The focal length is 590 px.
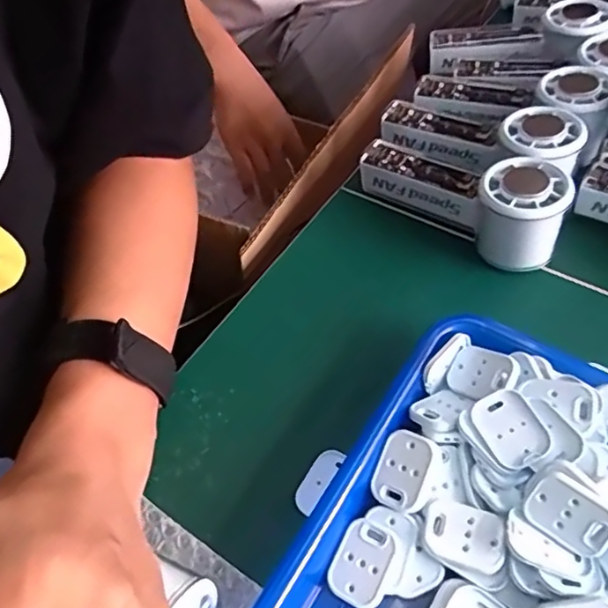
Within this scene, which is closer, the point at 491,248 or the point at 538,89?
the point at 491,248

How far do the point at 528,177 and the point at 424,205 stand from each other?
78 millimetres

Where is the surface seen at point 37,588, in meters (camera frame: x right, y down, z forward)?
(-0.077, 0.082, 0.168)

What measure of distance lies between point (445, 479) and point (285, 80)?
703 mm

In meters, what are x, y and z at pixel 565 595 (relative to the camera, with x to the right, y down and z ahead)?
(0.119, 0.133, 0.268)

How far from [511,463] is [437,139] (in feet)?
0.858

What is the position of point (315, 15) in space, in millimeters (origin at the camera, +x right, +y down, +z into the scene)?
(17, -424, 860)

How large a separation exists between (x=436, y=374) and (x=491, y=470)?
66mm

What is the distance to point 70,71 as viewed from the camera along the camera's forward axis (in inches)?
9.55

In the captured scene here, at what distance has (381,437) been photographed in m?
0.317

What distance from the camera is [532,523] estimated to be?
285mm

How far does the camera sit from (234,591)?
0.979ft

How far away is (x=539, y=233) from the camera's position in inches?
14.66

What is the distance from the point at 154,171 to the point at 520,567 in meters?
0.280

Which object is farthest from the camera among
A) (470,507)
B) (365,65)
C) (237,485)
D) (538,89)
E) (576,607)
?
(365,65)

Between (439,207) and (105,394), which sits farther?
(439,207)

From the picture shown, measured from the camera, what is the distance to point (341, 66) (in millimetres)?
854

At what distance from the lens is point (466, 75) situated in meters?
0.508

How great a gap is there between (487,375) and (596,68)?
276 mm

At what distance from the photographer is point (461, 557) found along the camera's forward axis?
284mm

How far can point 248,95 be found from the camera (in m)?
0.706

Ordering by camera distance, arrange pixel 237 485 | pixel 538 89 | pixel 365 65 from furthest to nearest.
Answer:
pixel 365 65
pixel 538 89
pixel 237 485
